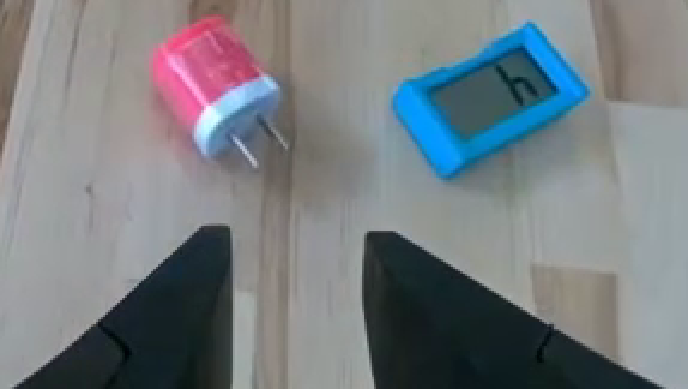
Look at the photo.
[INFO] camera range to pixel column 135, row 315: 3.0 in
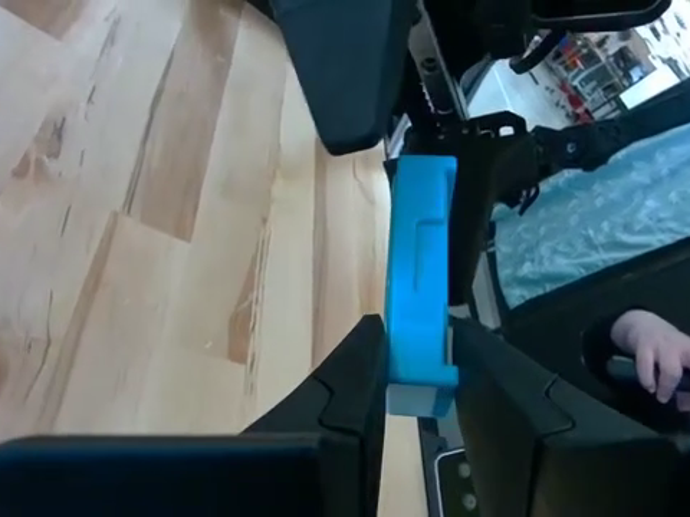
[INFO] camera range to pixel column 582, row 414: 2.4 in
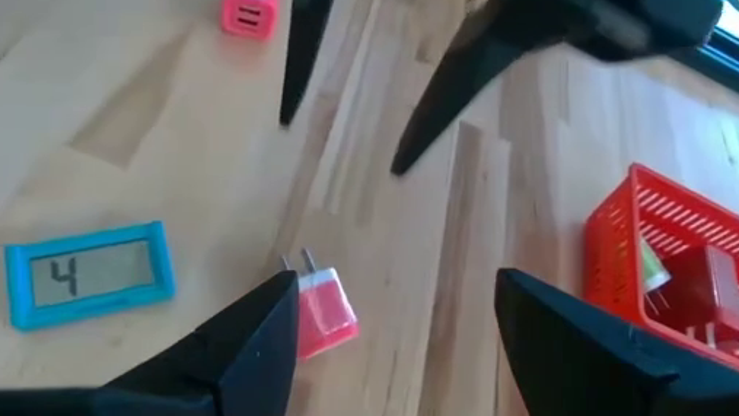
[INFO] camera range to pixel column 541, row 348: 3.4 in
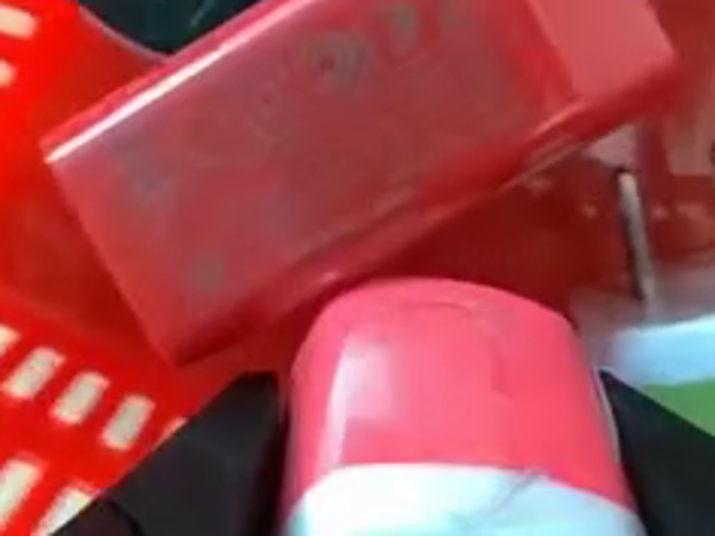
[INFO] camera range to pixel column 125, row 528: 2.8 in
